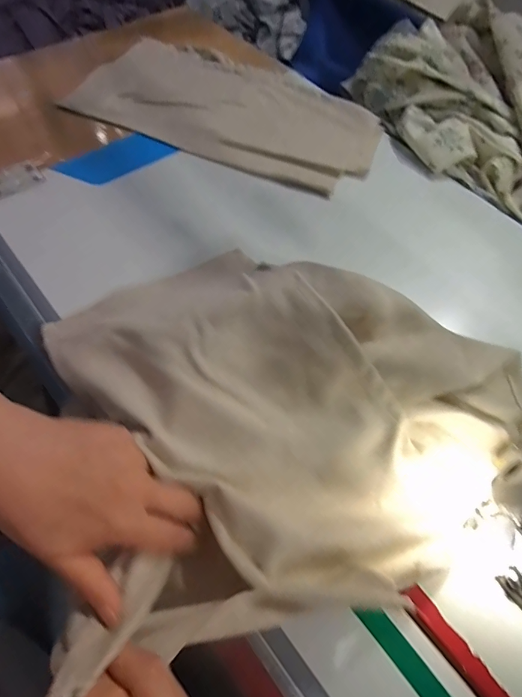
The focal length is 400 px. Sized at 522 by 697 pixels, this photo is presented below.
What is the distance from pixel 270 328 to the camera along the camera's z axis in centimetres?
31.1

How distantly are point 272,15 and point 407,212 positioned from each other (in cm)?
199.8

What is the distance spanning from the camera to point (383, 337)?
386 mm

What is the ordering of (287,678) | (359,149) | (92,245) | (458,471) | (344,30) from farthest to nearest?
(344,30)
(359,149)
(92,245)
(458,471)
(287,678)

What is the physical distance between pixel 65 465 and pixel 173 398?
8.8 centimetres

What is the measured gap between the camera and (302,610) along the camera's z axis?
251 mm

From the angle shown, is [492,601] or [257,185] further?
[257,185]

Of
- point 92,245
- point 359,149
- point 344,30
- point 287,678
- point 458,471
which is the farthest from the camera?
point 344,30

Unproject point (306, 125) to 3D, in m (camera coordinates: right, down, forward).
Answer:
(0.064, -0.310, 0.564)

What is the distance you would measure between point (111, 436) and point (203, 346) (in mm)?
93

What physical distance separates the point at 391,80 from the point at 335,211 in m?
0.236

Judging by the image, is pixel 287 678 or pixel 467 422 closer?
pixel 287 678

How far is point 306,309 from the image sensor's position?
1.024ft

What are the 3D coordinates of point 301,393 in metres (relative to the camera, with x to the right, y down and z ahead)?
(0.031, 0.035, 0.312)

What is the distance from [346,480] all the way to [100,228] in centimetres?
37.0

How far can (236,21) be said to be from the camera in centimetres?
201.3

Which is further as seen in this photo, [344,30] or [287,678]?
[344,30]

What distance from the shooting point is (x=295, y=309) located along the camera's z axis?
0.312 m

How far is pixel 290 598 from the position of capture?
0.823 ft

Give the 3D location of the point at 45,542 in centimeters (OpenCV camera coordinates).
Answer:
(-12.1, 10.9, 22.7)

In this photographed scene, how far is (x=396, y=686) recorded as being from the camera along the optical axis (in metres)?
0.271

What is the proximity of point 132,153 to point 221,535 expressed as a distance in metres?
0.449

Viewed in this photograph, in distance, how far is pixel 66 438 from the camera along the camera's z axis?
24.3 cm
